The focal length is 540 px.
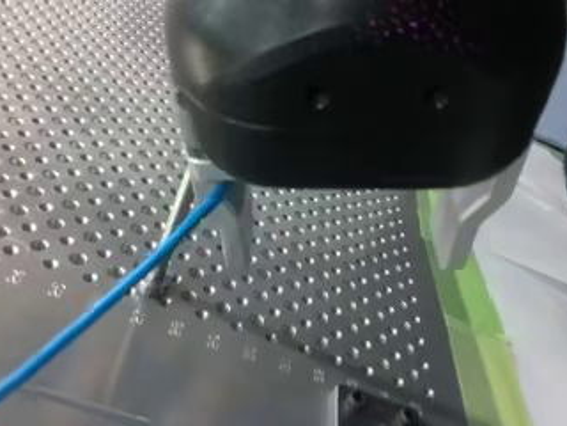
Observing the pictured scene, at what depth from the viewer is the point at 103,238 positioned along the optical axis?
305 millimetres

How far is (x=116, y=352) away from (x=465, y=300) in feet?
0.861

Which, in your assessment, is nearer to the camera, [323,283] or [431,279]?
[323,283]

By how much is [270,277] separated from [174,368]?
0.096m

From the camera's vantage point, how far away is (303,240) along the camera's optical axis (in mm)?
381

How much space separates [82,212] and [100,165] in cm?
5.0

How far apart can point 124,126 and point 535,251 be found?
41.3 centimetres

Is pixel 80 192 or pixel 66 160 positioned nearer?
pixel 80 192

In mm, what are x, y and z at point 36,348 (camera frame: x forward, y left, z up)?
(237, 107, -59)

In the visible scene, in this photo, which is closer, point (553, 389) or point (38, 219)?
point (38, 219)

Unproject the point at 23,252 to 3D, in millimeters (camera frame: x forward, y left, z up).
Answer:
(276, 130, -20)

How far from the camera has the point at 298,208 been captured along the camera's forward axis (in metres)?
0.411

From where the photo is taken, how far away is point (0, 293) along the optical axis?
25.2 centimetres

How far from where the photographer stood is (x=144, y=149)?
1.283 feet

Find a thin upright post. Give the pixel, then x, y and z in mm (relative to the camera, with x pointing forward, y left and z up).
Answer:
[181, 203], at (262, 49, 5)

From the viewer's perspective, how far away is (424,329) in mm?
355

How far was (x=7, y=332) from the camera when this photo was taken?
0.780 ft

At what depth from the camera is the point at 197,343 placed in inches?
10.74
